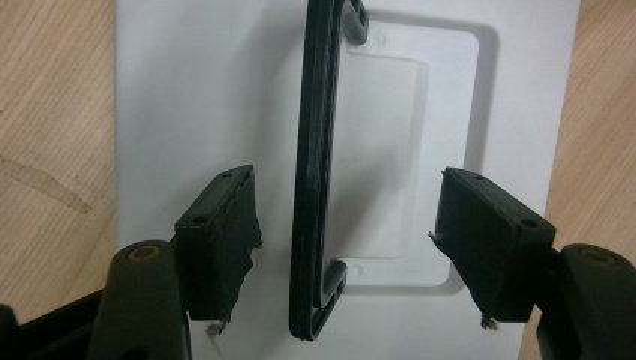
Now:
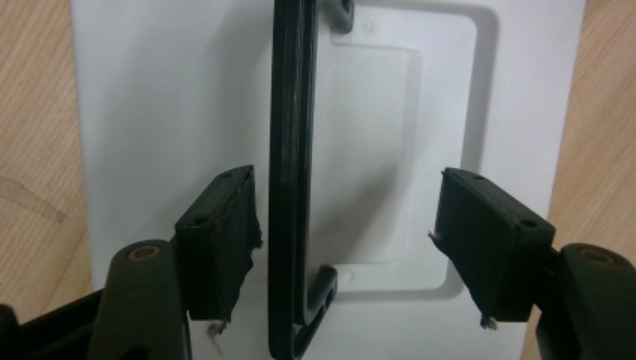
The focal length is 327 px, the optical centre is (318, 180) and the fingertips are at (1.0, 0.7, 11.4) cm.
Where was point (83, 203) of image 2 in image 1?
[109, 195]
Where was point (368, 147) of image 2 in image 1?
[377, 149]
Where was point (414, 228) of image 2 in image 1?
[418, 226]
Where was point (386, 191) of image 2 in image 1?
[391, 190]
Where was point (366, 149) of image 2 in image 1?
[375, 150]
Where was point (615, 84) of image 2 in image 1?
[605, 99]
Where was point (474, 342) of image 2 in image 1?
[475, 341]
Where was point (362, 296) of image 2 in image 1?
[368, 289]
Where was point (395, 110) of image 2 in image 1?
[403, 115]
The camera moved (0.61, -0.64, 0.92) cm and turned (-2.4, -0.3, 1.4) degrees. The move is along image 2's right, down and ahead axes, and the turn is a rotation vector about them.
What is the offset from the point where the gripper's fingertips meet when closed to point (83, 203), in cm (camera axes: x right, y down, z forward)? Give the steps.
Match in image 1: (109, 195)
Lens distortion: small
Corrected for the turn = (109, 195) rotated by (2.4, 0.3, -1.4) degrees = (112, 186)
Disparity in x = 112 - 83 = 29 px
Pixels from centre = 112 - 318 = -206 px
Depth = (focal length * move right - pixels from centre * move ahead) / disparity = (327 * 0.61 - (-206) * 0.92) / 29 = (199.47 - (-189.52)) / 29 = 388.99 / 29 = 13.4 cm
Right of the camera = (x - centre x) * depth / focal length = (83 - 318) * 13.4 / 327 = -9.6 cm
Down from the camera = (y - centre y) * depth / focal length = (203 - 180) * 13.4 / 327 = 0.9 cm
From the fingertips = (right, down, depth) - fingertips = (-9.6, 0.9, 13.4) - (1.0, 0.7, 11.4) = (-10.6, 0.2, 2.0) cm
Is that point where the fingertips would close? no
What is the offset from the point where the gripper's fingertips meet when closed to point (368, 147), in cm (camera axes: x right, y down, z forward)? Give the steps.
Match in image 1: (377, 149)
Lens distortion: small
Corrected for the turn = (377, 149) rotated by (2.4, 0.3, -1.4) degrees = (378, 134)
Disparity in y = 134 - 147 = -13 px
Pixels from centre = 134 - 180 = -46 px
Depth = (focal length * move down - pixels from centre * move ahead) / disparity = (327 * (-0.64) - (-46) * 0.92) / (-13) = (-209.28 - (-42.32)) / (-13) = -166.96 / (-13) = 12.8 cm
Right of the camera = (x - centre x) * depth / focal length = (368 - 318) * 12.8 / 327 = 2.0 cm
Down from the camera = (y - centre y) * depth / focal length = (147 - 180) * 12.8 / 327 = -1.3 cm
From the fingertips = (right, down, depth) - fingertips = (2.0, -1.3, 12.8) - (1.0, 0.7, 11.4) = (1.0, -2.0, 1.4) cm
Is that point where the fingertips would close? no
